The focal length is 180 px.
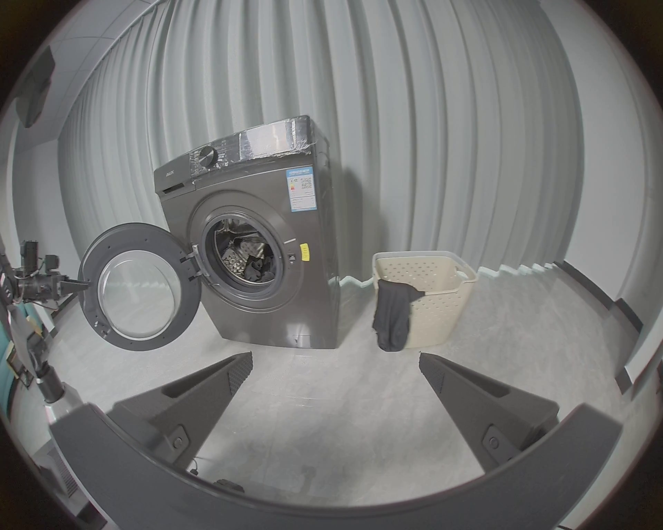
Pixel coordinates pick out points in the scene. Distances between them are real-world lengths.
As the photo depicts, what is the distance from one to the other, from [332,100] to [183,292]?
1.111 meters

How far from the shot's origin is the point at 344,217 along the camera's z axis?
40.52 inches

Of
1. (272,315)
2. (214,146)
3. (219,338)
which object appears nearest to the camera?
(214,146)

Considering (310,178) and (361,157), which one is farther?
(361,157)

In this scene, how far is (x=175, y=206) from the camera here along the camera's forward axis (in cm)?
47.9

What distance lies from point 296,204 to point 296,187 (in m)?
0.045

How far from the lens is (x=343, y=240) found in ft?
3.577

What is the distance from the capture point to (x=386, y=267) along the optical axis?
789 millimetres

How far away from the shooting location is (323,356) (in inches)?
28.34

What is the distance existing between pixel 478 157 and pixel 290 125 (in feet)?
3.529

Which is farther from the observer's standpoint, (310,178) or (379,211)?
(379,211)

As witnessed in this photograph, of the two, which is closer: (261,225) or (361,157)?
(261,225)

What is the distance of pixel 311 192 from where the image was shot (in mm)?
436

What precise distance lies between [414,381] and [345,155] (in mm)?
1096

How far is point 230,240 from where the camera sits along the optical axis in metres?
0.839

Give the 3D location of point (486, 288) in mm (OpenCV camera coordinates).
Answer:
(1043, 156, 969)

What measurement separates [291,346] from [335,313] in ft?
0.840

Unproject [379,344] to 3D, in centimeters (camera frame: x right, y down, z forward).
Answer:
(16.6, 27.2, 57.9)

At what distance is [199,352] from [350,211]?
1128mm

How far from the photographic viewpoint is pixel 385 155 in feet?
2.804

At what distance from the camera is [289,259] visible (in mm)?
544

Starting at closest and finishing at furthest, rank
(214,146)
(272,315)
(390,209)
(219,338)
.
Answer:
(214,146), (272,315), (219,338), (390,209)

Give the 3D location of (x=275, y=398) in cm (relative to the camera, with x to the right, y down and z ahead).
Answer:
(-21.2, 49.7, 56.1)
